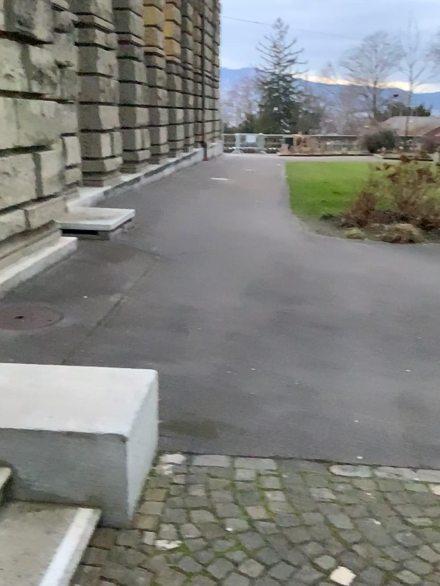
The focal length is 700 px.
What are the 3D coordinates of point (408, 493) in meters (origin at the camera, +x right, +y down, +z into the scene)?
(0.81, 0.86, 2.99)

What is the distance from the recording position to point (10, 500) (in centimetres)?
262

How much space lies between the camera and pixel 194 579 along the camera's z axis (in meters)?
2.37

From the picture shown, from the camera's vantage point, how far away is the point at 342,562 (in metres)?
2.49

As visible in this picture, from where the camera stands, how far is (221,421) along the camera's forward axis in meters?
3.63

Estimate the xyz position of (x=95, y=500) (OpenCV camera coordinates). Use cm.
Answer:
(-47, 79, 261)

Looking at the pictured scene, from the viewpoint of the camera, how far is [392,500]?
9.61ft

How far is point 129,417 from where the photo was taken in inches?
106

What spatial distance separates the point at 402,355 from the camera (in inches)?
189

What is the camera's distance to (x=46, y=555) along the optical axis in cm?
230

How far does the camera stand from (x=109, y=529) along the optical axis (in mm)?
2610

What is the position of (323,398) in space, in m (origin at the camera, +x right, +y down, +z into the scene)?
(0.59, 0.60, 4.00)

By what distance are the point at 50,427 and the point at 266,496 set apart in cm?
97
